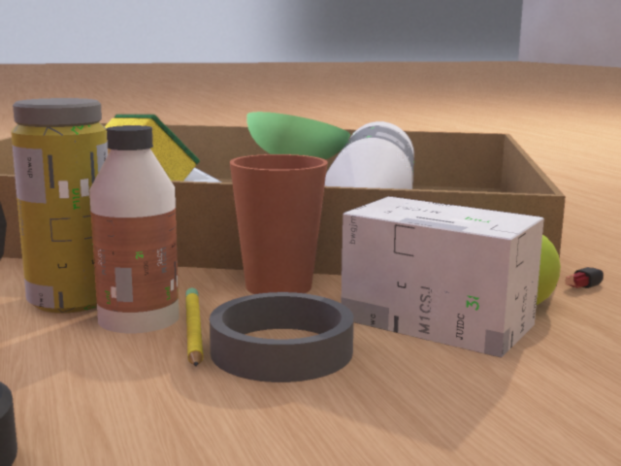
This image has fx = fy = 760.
Operator: What's the camera depth reading for the bowl at [296, 135] in mm?
Robot: 827 millimeters
Operator: What's the camera depth reading for the bottle at [134, 236] in mm?
Robot: 501 millimeters
Operator: What's the camera depth reading for the plug at [585, 278] in mm?
Robot: 612 millimeters
